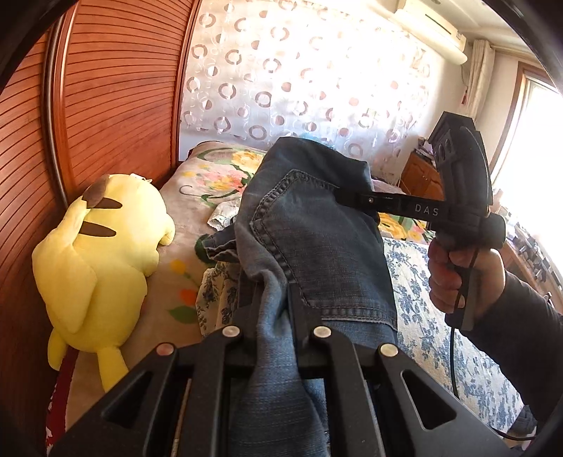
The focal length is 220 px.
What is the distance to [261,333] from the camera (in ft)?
0.288

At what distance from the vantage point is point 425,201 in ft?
0.445

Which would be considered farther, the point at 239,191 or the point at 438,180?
the point at 438,180

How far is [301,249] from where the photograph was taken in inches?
5.27

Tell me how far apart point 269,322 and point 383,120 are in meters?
2.138

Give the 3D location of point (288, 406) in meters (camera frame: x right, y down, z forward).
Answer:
(0.003, 0.068, 0.065)

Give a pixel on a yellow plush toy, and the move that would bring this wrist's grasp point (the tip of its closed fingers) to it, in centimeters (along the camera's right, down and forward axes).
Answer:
(102,253), offset (-31.6, 0.1, 15.8)

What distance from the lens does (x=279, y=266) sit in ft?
0.404

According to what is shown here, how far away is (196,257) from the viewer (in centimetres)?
50.5

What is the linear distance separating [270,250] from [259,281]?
0.075 feet

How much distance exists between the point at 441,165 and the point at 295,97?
5.777ft

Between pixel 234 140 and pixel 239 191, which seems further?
pixel 234 140

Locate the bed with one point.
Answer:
[439,316]

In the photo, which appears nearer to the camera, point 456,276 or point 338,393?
point 338,393

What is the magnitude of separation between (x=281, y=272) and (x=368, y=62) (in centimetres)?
207.1

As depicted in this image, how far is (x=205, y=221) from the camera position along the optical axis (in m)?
0.592

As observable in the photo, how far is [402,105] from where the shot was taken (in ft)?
5.035

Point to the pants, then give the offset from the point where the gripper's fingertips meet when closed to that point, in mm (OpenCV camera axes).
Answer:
(310,239), offset (20, -31, 9)

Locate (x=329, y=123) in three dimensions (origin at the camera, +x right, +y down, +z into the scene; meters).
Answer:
(0.447, -0.996, 1.738)

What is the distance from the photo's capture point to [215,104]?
1.570 metres
